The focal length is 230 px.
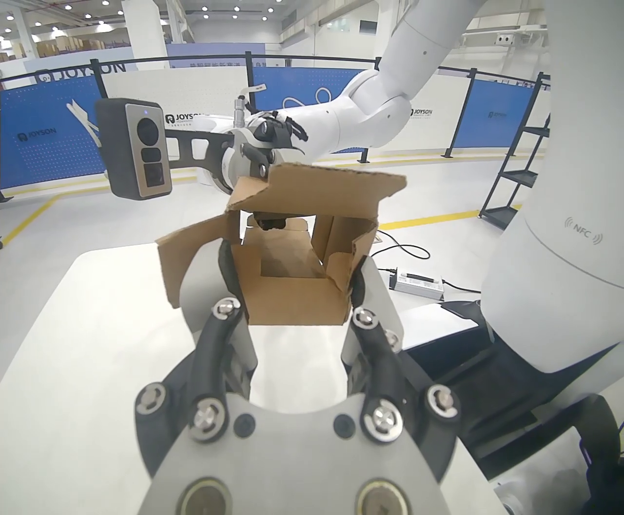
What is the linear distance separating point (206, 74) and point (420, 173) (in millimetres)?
2680

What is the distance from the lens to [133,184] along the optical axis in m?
0.16

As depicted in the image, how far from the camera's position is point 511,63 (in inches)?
142.47

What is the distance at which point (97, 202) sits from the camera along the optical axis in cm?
225.9

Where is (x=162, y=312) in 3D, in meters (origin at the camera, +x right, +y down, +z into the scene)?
(-0.245, 0.091, 0.416)

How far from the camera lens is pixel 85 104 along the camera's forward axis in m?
2.10

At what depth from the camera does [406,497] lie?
0.04 meters

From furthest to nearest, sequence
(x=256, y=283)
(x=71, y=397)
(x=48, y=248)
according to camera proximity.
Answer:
(x=48, y=248), (x=71, y=397), (x=256, y=283)

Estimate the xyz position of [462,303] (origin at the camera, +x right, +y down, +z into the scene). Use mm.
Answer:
(568, 142, 789)

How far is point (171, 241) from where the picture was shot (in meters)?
0.09

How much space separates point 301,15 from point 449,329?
245.68 inches

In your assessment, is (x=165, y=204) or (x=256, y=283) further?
(x=165, y=204)

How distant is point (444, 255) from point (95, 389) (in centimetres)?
183.3

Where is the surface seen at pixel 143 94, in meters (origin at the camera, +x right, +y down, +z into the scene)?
(-1.549, -1.673, 2.214)

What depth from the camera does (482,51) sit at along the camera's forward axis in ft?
12.59

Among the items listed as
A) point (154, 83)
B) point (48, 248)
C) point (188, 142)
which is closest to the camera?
point (188, 142)

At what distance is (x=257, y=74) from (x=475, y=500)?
3148 millimetres

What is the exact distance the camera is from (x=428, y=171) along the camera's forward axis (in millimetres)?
2976

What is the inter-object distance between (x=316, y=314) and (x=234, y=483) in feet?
0.36

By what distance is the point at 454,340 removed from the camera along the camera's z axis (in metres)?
0.66

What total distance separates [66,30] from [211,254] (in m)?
5.72

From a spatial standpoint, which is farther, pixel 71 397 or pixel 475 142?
pixel 475 142

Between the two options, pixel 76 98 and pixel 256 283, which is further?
pixel 76 98
